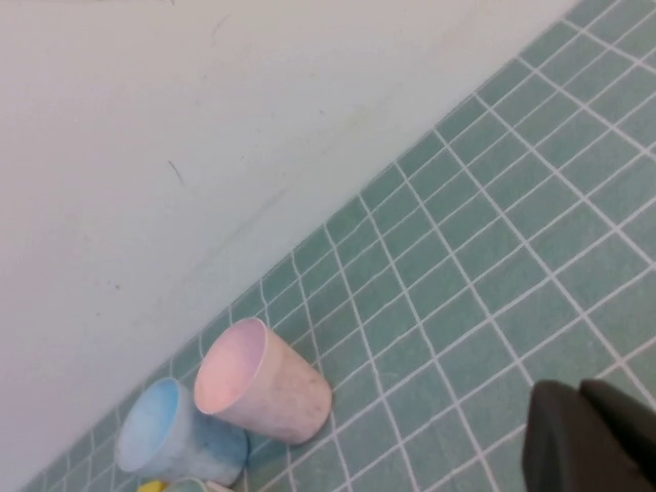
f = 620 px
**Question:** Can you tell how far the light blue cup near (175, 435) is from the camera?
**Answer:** Its depth is about 451 mm.

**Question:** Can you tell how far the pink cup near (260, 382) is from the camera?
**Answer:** Its depth is about 415 mm.

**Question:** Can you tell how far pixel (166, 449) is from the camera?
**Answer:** Its depth is about 447 mm.

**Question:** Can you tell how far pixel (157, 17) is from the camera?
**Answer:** Its depth is about 488 mm.

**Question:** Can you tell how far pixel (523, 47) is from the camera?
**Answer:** Its depth is about 546 mm.

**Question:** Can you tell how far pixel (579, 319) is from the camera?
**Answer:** Its depth is about 361 mm.

